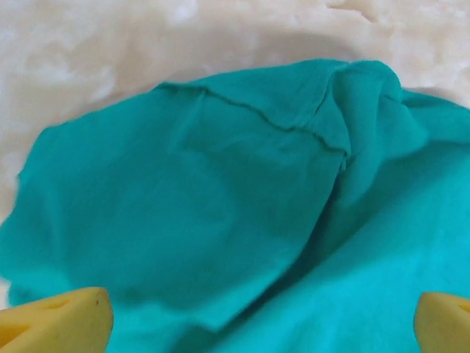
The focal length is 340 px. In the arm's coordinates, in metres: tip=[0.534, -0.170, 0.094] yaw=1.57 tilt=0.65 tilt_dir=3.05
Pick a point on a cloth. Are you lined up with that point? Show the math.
Cloth: at (249, 233)
Spot straight below the gripper: (254, 287)
Gap right in the image ≈ -0.002 m
Gap up in the image ≈ 0.024 m
Image right, in the arm's axes = (cos(yaw), sin(yaw)) = (cos(1.57), sin(1.57)) = (0.001, 1.000)
Image up, in the arm's axes = (-sin(yaw), cos(yaw)) = (-1.000, 0.001)
Move = gap right · image right + gap up · image up = -0.002 · (0.001, 1.000) + 0.024 · (-1.000, 0.001) = (-0.024, -0.002) m
New position = tip + move = (0.534, -0.170) + (-0.024, -0.002) = (0.510, -0.172) m
Length of the move = √((-0.024)² + (-0.002)²) = 0.024 m
Lined up (within 0.02 m)? 0.024 ≥ 0.02, so no
